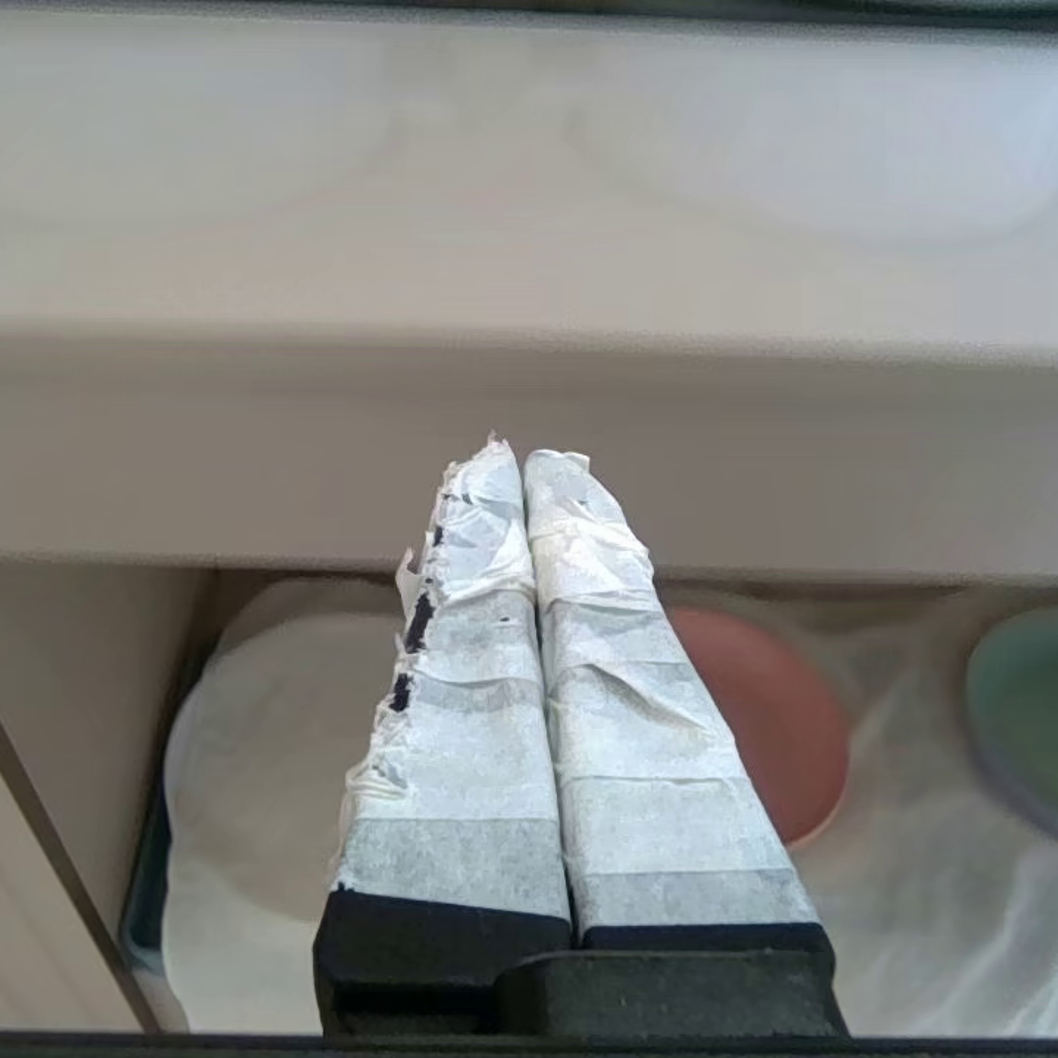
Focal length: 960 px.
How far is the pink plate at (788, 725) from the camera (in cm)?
69.9
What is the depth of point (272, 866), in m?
0.61
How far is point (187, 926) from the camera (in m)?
0.58
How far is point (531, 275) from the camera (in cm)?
28.9
